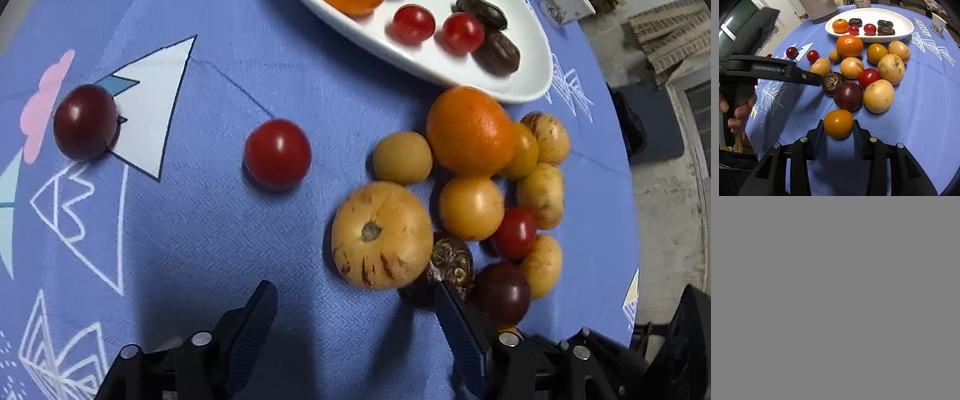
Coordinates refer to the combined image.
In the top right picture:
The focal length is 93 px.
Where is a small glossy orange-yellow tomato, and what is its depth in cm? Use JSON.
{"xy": [838, 123], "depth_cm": 10.1}
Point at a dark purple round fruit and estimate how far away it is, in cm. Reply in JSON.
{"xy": [848, 95], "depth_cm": 11.4}
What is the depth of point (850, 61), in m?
0.137
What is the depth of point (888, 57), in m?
0.107
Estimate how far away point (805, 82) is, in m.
0.116
